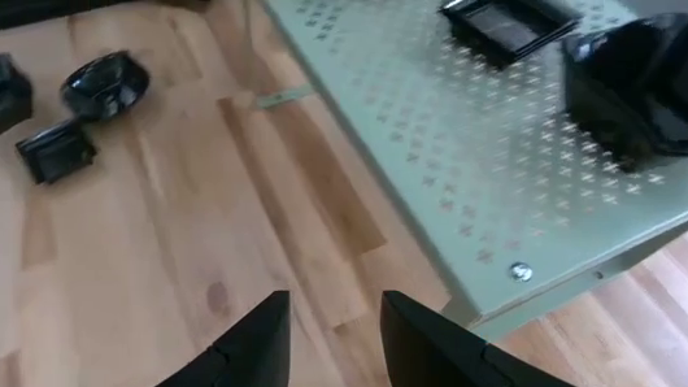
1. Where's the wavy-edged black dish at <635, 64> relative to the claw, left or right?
The answer is right.
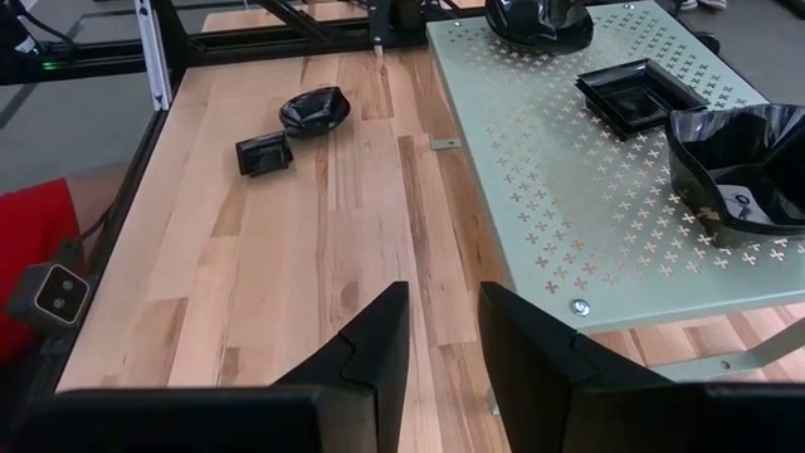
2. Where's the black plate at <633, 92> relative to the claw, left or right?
The answer is right.
